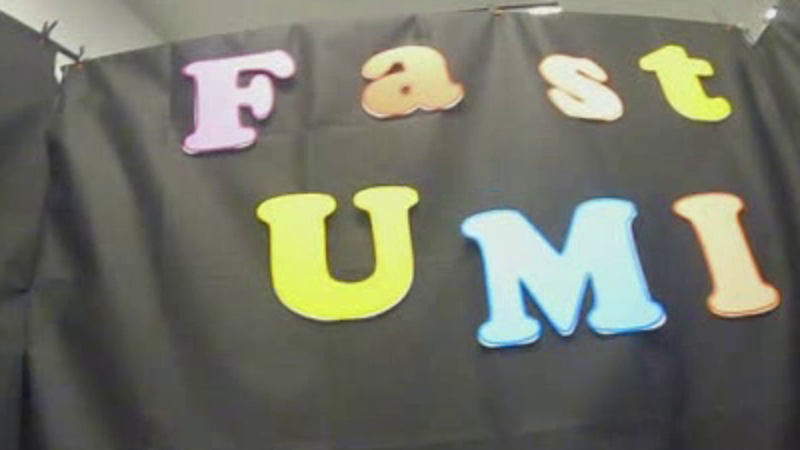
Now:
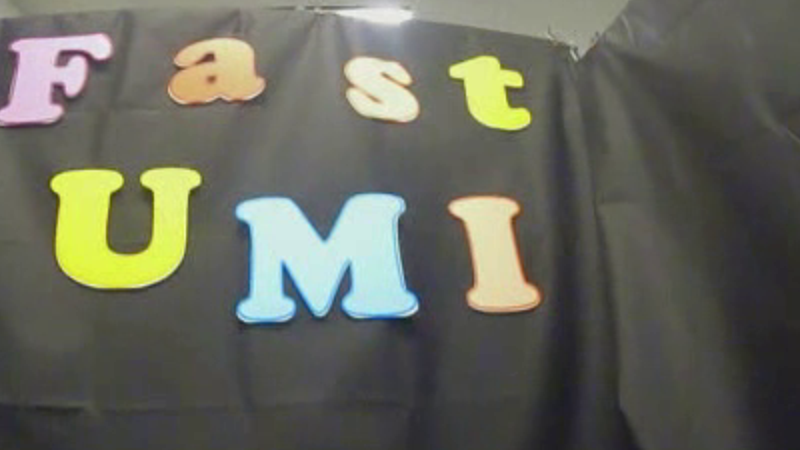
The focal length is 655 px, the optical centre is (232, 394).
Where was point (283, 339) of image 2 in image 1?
[527, 362]
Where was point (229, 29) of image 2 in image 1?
[409, 36]
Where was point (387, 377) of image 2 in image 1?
[640, 395]
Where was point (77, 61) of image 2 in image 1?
[259, 80]
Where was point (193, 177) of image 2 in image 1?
[409, 194]
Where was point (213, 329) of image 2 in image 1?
[452, 356]
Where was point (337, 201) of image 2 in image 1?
[564, 209]
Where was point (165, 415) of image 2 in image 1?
out of view
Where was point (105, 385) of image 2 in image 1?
[350, 421]
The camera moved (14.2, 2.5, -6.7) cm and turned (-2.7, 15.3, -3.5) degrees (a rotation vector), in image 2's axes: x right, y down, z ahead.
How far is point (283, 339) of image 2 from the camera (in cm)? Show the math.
In image 1: (527, 362)
Lens distortion: too large to triangulate
Estimated depth ≈ 126.0 cm
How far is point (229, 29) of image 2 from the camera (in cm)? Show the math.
In image 1: (409, 36)
Lens distortion: too large to triangulate
Estimated depth ≈ 153.8 cm
